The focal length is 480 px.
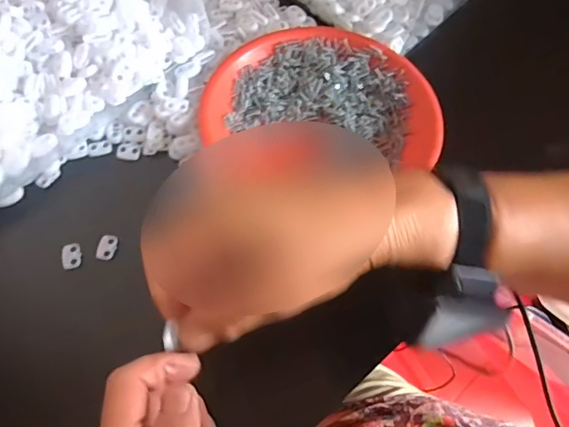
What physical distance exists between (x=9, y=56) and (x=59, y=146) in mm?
85

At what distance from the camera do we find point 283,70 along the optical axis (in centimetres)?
43.4

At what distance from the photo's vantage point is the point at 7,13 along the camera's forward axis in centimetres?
40.3

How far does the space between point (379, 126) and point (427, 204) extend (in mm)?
186

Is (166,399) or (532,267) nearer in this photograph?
(166,399)

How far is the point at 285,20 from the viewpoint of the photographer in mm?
467

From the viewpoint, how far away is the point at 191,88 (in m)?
0.416

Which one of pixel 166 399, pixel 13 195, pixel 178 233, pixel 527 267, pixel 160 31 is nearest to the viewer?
pixel 178 233

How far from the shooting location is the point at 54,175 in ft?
1.276

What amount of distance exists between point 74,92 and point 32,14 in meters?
0.080

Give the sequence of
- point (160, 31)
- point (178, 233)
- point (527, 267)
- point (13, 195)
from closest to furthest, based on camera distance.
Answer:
1. point (178, 233)
2. point (527, 267)
3. point (13, 195)
4. point (160, 31)

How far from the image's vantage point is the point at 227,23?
460mm

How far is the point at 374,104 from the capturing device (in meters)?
0.424

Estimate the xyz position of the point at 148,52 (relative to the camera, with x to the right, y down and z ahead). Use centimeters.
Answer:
(-11.4, -13.6, 40.8)

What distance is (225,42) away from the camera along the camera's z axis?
1.462 ft

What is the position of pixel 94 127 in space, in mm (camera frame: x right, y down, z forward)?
(-160, -72, 407)

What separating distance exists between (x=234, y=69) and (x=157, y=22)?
3.09 inches

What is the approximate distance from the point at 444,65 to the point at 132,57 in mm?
503

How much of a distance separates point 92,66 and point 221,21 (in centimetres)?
12.9

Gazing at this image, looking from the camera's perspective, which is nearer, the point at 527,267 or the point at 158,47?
the point at 527,267

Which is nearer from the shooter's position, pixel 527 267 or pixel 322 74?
pixel 527 267

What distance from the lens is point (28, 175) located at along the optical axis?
380 mm

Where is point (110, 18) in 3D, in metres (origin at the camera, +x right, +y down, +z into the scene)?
(-0.147, -0.165, 0.409)
